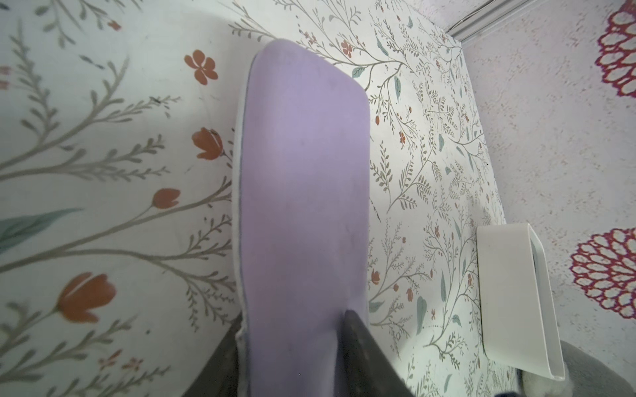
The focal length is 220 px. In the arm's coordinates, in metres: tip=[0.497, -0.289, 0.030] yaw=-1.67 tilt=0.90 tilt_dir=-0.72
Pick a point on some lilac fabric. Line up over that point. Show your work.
Lilac fabric: at (319, 124)
Spot straight below the gripper: (302, 322)
Error right in the image ≈ 0.011 m
Error up in the image ≈ 0.091 m
Image right, in the arm's axes = (cos(yaw), sin(yaw)) = (cos(-1.67), sin(-1.67)) = (-0.099, -0.995)
Image up, in the arm's axes = (-sin(yaw), cos(yaw)) = (0.995, -0.099)
Move = error right × image right + error up × image up = 0.011 × (-0.099, -0.995) + 0.091 × (0.995, -0.099) = (0.089, -0.020) m
Target = tip + move = (0.497, -0.289) + (0.089, -0.020) = (0.586, -0.309) m
Length of the move = √(0.089² + (-0.020)²) = 0.091 m
Lined up to begin with (within 0.02 m)? 0.091 ≥ 0.02, so no
